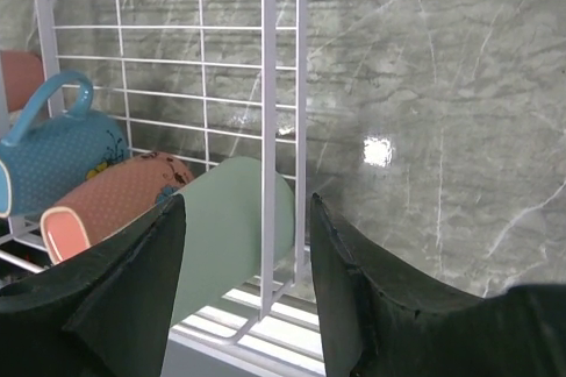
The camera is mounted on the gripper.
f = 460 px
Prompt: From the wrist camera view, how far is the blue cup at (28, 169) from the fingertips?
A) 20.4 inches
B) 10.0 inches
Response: B) 10.0 inches

